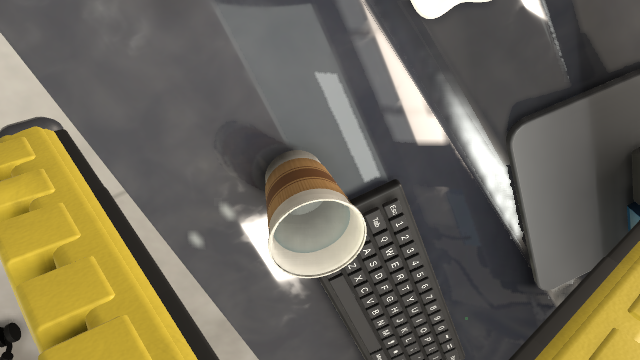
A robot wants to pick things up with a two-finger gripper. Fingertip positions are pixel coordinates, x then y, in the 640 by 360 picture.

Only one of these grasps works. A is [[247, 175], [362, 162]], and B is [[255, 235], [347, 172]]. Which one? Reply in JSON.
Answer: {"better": "B", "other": "slips"}

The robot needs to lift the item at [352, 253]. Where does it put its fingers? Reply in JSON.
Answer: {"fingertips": [[251, 219], [354, 180]]}

